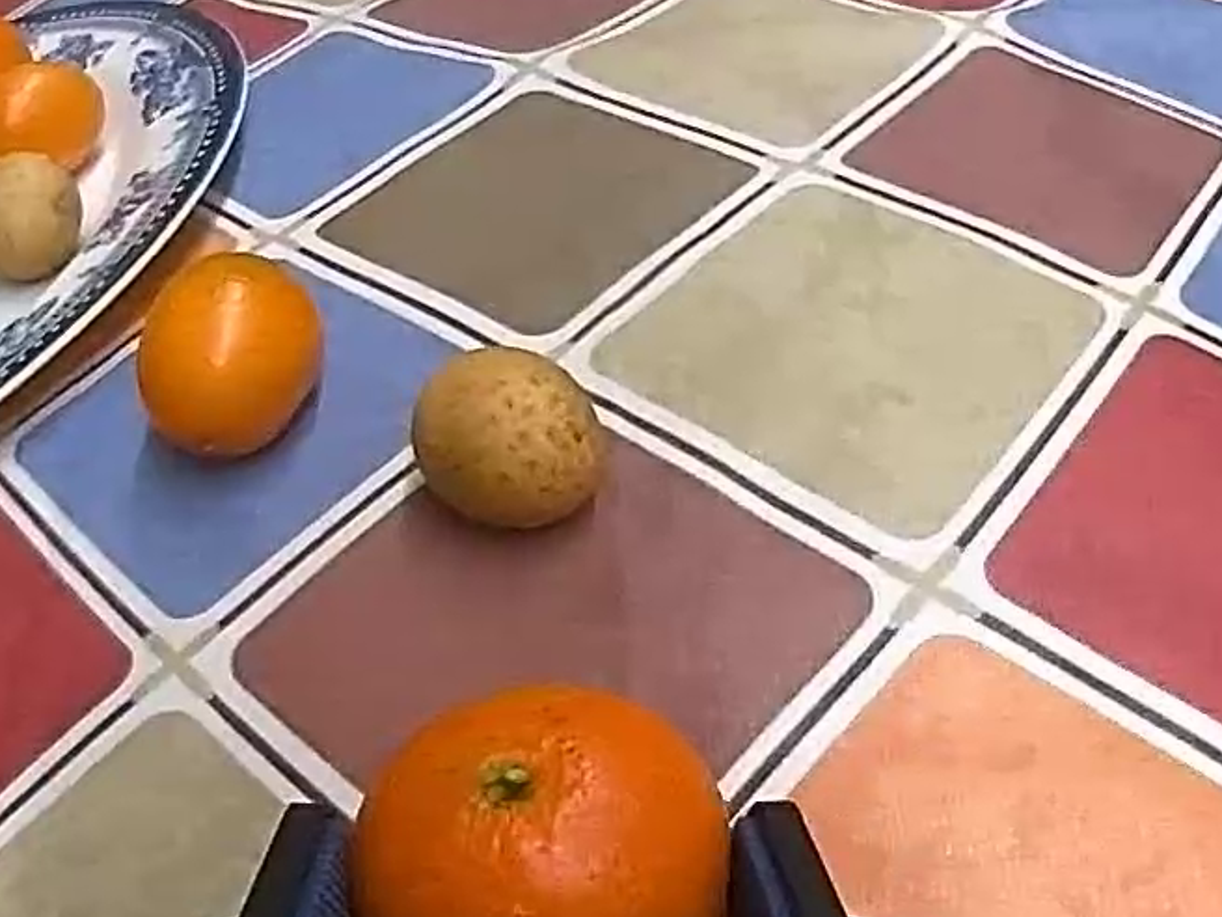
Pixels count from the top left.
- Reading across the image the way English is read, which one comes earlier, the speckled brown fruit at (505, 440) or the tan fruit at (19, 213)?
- The tan fruit
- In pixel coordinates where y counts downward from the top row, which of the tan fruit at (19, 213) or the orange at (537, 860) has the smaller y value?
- The tan fruit
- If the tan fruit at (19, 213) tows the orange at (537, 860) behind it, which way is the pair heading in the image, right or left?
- Left
